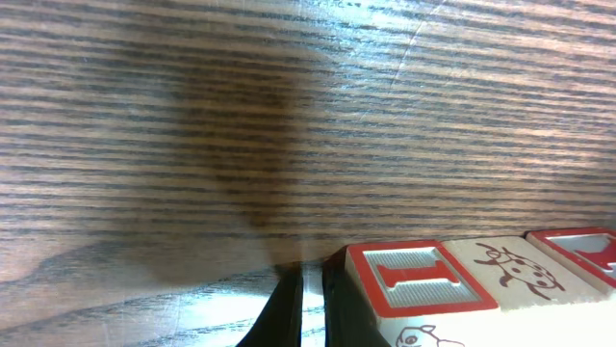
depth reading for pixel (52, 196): 0.078m.
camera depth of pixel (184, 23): 0.069m.
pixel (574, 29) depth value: 0.081m.
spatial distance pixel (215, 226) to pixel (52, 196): 0.041m.
